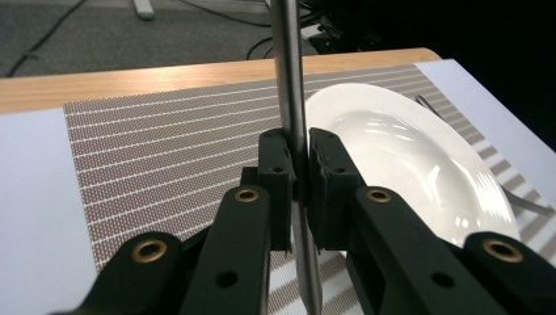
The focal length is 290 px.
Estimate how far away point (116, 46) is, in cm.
122.8
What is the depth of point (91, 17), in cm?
127.5
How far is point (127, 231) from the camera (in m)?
0.180
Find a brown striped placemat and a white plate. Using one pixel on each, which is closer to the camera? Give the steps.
Brown striped placemat: at (164, 145), depth: about 22.3 cm
White plate: at (413, 158), depth: about 29.4 cm
Depths: 22.3 < 29.4
Closer to the camera: brown striped placemat
